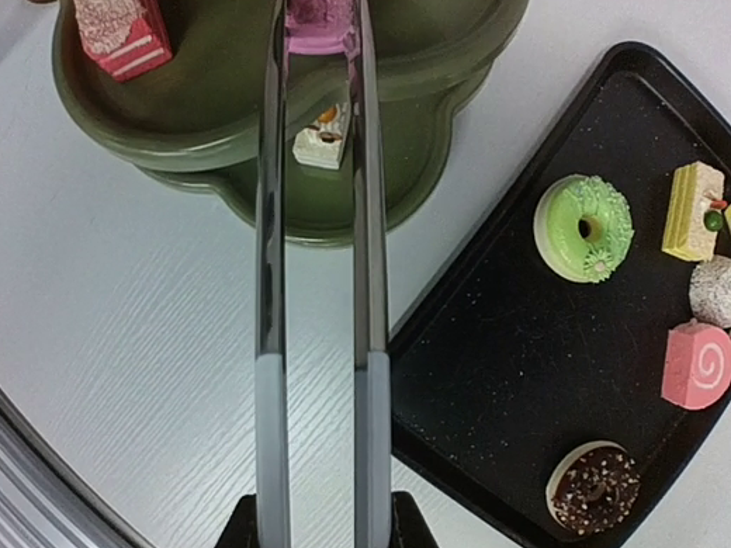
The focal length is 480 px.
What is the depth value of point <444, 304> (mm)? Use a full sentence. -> In camera coordinates, point <444, 304> has a depth of 309 mm.
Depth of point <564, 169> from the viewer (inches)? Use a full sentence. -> The depth of point <564, 169> is 12.3 in.
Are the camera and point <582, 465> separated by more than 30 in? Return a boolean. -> False
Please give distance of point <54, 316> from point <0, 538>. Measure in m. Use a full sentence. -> The distance separating point <54, 316> and point <0, 538> is roughly 0.220 m.
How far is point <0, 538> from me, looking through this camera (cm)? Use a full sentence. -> From the viewpoint of this photo, point <0, 538> is 29.4 cm away.
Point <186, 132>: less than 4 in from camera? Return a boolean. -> False
